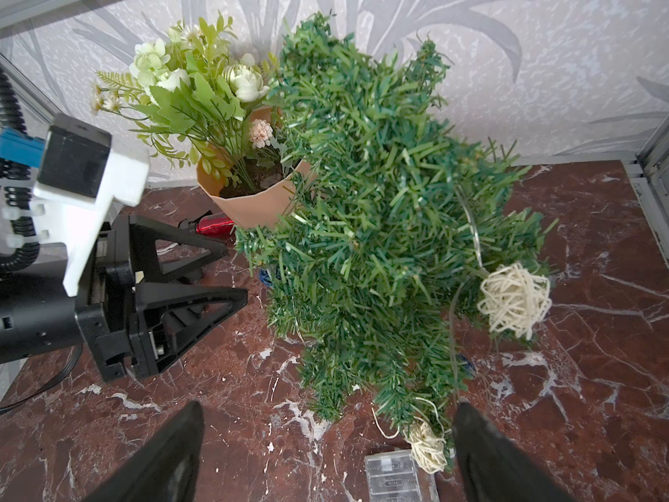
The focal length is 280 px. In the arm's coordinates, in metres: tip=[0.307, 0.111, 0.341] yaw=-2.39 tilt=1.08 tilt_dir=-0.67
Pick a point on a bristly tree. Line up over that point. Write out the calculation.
Bristly tree: at (369, 257)
Going straight down, the gripper lands at: (396, 446)
Gap right in the picture ≈ 0.016 m, ignoring height (the point only appears left of the landing spot because of the viewpoint)
Gap up in the picture ≈ 0.071 m
Picture right, in the arm's axes = (cos(yaw), sin(yaw)) = (cos(-2.39), sin(-2.39)) = (-0.731, -0.683)
Picture up, in the arm's axes = (-sin(yaw), cos(yaw)) = (0.683, -0.731)
Move = gap right × picture right + gap up × picture up = 0.016 × (-0.731, -0.683) + 0.071 × (0.683, -0.731) = (0.037, -0.063) m
New position = tip + move = (0.307, 0.111) + (0.037, -0.063) = (0.344, 0.048) m
Distance to move = √(0.037² + (-0.063)²) = 0.073 m
Lined up before moving (within 0.02 m)? 0.073 ≥ 0.02, so no
